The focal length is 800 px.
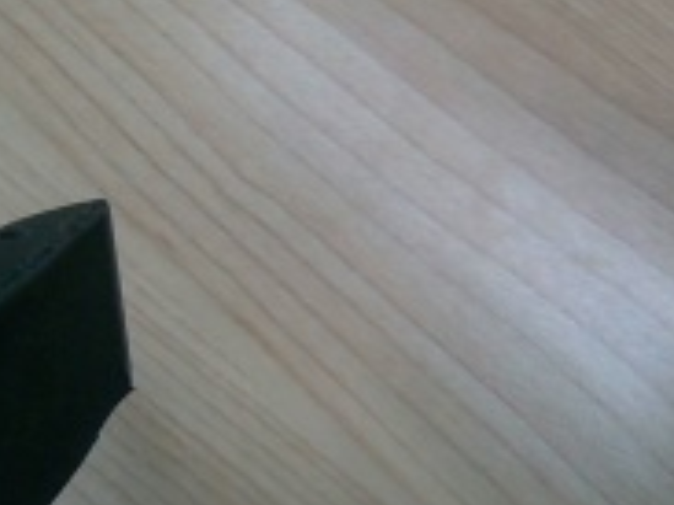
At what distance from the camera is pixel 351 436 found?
0.444 ft

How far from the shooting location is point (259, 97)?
0.517ft

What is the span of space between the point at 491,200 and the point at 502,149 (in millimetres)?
11

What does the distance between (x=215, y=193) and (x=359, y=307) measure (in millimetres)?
35

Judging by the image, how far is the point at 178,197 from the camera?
15.4 cm

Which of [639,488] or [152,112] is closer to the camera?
[639,488]

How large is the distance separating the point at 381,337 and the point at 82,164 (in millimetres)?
67

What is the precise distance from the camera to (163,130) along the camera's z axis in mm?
159

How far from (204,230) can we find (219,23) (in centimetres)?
4.5

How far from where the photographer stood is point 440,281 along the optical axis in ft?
0.461

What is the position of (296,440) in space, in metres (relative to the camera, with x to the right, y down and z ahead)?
(-0.006, 0.031, 0.137)

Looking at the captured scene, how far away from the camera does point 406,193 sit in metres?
0.147

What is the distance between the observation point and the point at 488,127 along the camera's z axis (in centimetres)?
14.8

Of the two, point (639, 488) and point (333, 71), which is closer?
point (639, 488)

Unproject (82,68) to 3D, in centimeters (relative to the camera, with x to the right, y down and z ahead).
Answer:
(-5.1, -3.7, 16.6)

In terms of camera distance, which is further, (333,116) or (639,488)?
(333,116)

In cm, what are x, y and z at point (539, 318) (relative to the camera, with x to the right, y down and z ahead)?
(3.5, 1.1, 13.6)

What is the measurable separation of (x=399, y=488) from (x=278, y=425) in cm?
2.3

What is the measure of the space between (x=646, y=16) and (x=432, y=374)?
82 millimetres

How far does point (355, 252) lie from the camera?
145 mm

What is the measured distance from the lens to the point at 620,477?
0.126 m
